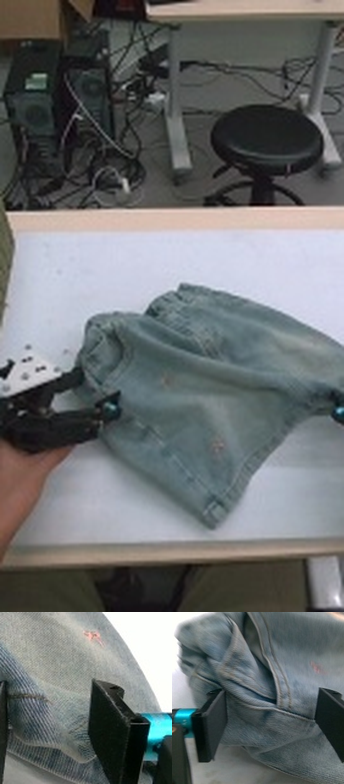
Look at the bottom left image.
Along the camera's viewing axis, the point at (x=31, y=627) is 0.165 m out.
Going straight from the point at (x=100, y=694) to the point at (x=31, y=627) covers 0.085 m.
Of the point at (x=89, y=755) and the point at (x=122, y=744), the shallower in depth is the point at (x=122, y=744).
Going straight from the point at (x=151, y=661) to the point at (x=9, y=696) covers 0.163 m.
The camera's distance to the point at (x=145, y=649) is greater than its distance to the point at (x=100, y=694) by 0.151 m.
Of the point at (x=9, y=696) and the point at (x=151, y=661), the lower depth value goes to the point at (x=9, y=696).
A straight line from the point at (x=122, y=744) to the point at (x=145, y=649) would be 0.181 m long.
